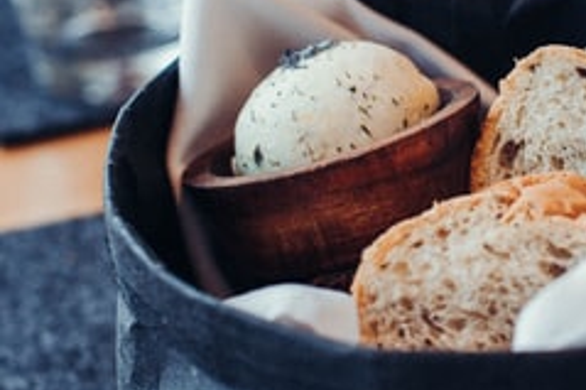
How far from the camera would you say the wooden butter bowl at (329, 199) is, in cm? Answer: Looks like 79.8 cm.
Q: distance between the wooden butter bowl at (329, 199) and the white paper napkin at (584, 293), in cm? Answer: I get 12.1 cm.
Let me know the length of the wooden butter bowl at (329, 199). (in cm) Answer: Approximately 8.6 cm.
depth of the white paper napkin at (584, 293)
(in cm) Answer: 70.4 cm or so.
